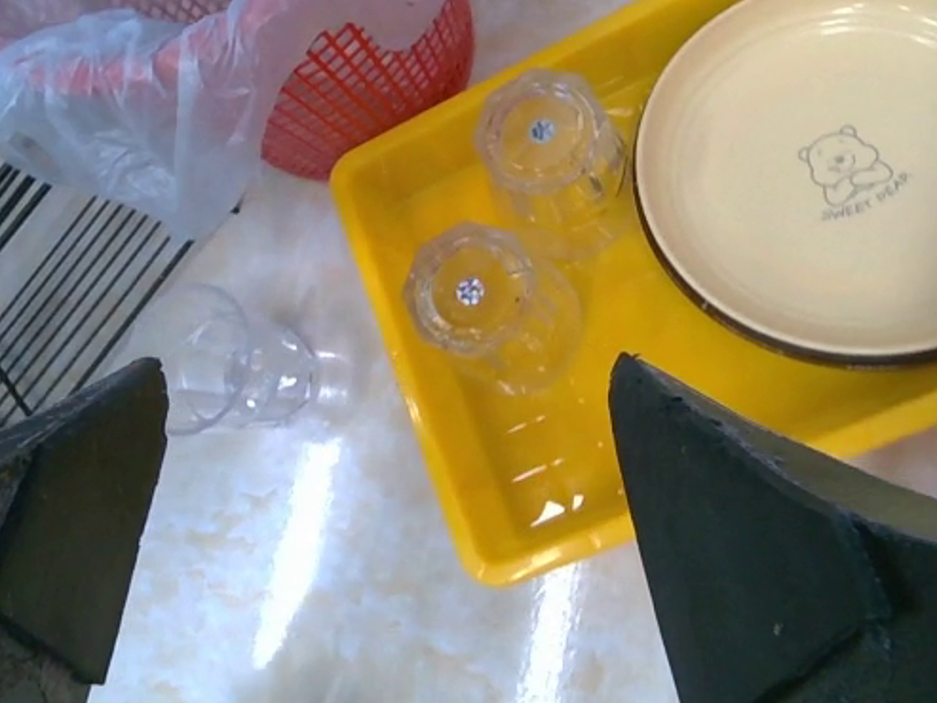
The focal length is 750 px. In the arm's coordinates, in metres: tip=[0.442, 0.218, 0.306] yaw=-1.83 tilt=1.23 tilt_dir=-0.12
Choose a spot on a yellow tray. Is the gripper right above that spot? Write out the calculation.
Yellow tray: pixel (521, 470)
Where the gripper would land: (586, 472)
Offset right in the picture ~ -0.035 m
Offset up in the picture ~ 0.002 m
Picture right, in the arm's axes = (cos(yaw), sin(yaw)) = (cos(-1.83), sin(-1.83)) = (-0.256, -0.967)
Picture up, in the arm's axes = (-sin(yaw), cos(yaw)) = (0.967, -0.256)
Move = offset right * picture right + offset up * picture up = -0.035 * (-0.256, -0.967) + 0.002 * (0.967, -0.256) = (0.011, 0.033) m
New position = tip + move = (0.442, 0.218) + (0.011, 0.033) = (0.453, 0.251) m
Length of the move = sqrt(0.011**2 + 0.033**2) = 0.035 m
Lined up (within 0.02 m)? 0.035 >= 0.02, so no
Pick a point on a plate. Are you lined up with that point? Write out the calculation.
Plate: pixel (825, 151)
Where the gripper would land: (586, 472)
Offset right in the picture ~ 0.139 m
Offset up in the picture ~ 0.156 m
Picture right, in the arm's axes = (cos(yaw), sin(yaw)) = (cos(-1.83), sin(-1.83)) = (-0.256, -0.967)
Picture up, in the arm's axes = (-sin(yaw), cos(yaw)) = (0.967, -0.256)
Move = offset right * picture right + offset up * picture up = 0.139 * (-0.256, -0.967) + 0.156 * (0.967, -0.256) = (0.115, -0.174) m
New position = tip + move = (0.442, 0.218) + (0.115, -0.174) = (0.557, 0.044) m
Length of the move = sqrt(0.115**2 + (-0.174)**2) = 0.209 m
Lined up (within 0.02 m)? 0.209 >= 0.02, so no
